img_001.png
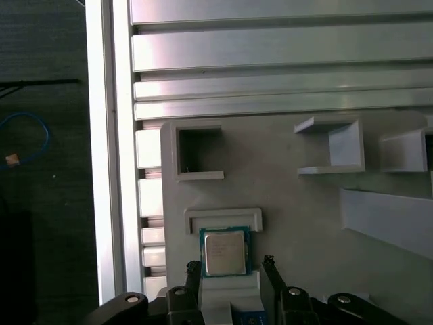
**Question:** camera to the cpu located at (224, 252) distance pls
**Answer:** About 19.8 centimetres

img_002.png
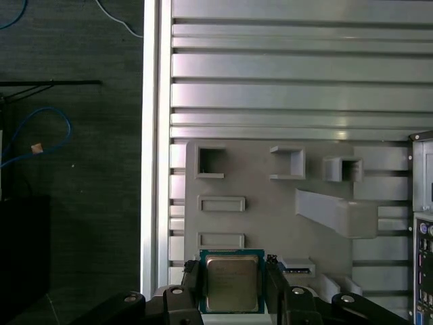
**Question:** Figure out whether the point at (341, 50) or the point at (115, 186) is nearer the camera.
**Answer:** The point at (341, 50)

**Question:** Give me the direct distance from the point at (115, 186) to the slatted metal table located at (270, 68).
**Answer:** About 101.1 centimetres

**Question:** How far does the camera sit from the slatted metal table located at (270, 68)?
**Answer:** About 35.5 centimetres

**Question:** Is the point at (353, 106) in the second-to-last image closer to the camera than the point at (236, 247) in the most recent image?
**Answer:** Yes

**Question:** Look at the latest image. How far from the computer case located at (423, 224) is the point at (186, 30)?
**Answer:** About 39.2 centimetres

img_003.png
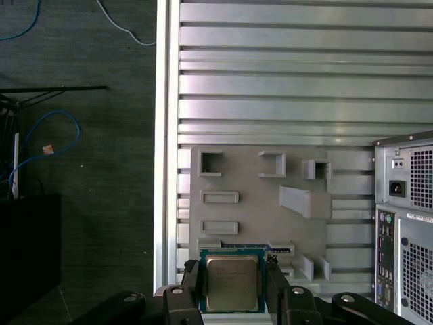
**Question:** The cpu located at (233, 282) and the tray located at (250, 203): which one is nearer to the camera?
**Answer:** The cpu

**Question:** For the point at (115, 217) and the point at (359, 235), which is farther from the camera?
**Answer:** The point at (115, 217)

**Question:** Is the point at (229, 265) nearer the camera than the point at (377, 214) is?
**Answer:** Yes

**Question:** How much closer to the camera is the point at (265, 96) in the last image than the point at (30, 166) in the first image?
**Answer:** 63.8 centimetres

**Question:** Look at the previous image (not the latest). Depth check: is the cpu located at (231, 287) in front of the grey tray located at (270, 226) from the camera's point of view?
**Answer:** Yes

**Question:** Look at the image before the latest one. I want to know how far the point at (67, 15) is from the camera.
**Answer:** About 121.6 centimetres

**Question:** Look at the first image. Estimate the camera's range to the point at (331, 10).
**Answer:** About 22.5 centimetres

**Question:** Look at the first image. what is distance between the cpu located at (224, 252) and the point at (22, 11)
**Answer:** About 139.0 centimetres

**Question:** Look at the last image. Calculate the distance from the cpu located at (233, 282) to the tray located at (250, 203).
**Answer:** About 27.9 centimetres

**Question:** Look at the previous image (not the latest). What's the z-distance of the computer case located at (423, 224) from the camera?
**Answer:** About 33.0 centimetres

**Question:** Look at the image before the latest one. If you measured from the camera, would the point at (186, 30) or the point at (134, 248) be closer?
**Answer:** The point at (186, 30)

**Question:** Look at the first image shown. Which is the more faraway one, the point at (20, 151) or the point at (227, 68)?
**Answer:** The point at (20, 151)

